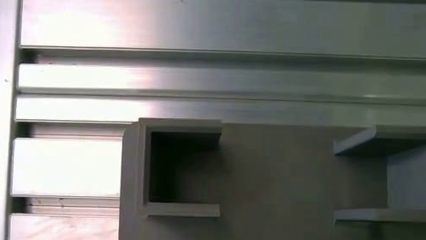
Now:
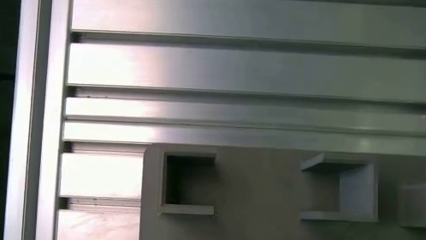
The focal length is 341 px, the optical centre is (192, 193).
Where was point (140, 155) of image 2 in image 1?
[119, 139]
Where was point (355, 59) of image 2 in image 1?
[402, 7]
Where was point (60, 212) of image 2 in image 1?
[12, 216]
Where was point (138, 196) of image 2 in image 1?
[117, 194]
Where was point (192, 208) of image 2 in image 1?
[189, 208]
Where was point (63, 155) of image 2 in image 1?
[16, 140]
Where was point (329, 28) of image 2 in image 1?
out of view
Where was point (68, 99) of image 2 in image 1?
[21, 67]
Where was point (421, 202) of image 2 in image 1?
out of view
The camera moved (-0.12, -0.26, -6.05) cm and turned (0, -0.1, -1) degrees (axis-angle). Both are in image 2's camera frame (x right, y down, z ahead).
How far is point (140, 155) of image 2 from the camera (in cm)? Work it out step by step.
In image 1: (119, 139)
Lens distortion: small
Without the rotation = (119, 139) rotated by (0, 0.1, 1) degrees = (121, 138)
Disparity in x = 121 − 140 = -19 px
Pixels from centre = 121 − 192 = -71 px
Depth = (focal length × move right − pixels from centre × move ahead) / disparity = (341 × (-0.12) − (-71) × (-6.05)) / (-19) = (-40.92 − 429.55) / (-19) = -470.47 / (-19) = 24.8 cm
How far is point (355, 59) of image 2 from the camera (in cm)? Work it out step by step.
In image 1: (402, 7)
Lens distortion: small
Without the rotation = (402, 7) rotated by (0, 0.1, 1) degrees = (406, 11)
Disparity in x = 406 − 355 = 51 px
Pixels from centre = 406 − 192 = 214 px
Depth = (focal length × move right − pixels from centre × move ahead) / disparity = (341 × (-0.12) − 214 × (-6.05)) / 51 = (-40.92 − (-1294.7)) / 51 = 1253.78 / 51 = 24.6 cm
